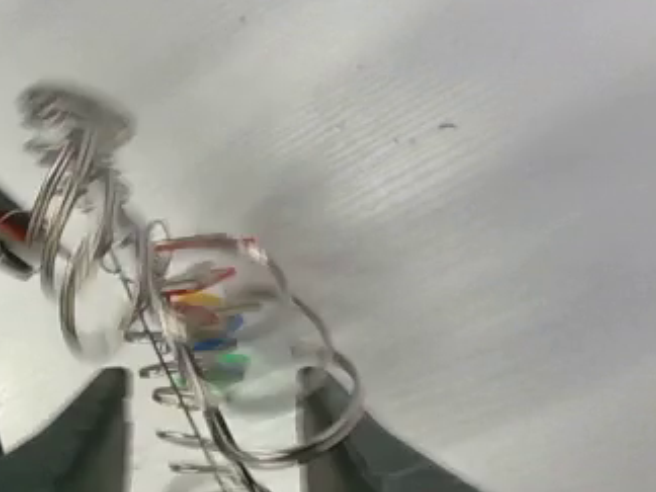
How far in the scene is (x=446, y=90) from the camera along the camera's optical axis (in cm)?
32.0

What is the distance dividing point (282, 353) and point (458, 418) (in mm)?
74

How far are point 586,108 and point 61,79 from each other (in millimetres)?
230

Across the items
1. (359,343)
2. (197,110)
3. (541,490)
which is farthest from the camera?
(197,110)

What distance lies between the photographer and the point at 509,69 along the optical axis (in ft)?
1.03

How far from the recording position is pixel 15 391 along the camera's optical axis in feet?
1.17

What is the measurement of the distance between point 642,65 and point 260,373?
184mm

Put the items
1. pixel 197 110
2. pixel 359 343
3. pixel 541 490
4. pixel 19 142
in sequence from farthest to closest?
pixel 19 142
pixel 197 110
pixel 359 343
pixel 541 490

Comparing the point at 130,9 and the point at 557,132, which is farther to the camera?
the point at 130,9

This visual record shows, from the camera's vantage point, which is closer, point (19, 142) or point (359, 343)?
point (359, 343)

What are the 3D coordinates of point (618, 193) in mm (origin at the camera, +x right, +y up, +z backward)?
(103, 18, -300)

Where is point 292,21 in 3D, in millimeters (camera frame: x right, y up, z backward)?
(-16, 95, -340)

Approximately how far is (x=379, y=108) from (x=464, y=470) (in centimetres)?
14.5

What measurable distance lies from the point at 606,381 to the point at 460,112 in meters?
0.11

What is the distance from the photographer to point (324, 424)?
4.38 inches

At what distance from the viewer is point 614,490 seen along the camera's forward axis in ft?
0.95

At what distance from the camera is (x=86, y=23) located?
14.47 inches

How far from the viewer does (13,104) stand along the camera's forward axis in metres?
0.37

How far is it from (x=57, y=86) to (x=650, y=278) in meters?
0.27

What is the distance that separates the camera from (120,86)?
1.178 feet

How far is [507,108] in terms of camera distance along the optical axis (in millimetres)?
313

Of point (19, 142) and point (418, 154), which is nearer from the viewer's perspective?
point (418, 154)

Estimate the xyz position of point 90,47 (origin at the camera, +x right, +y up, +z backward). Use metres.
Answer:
(-0.112, 0.093, -0.366)
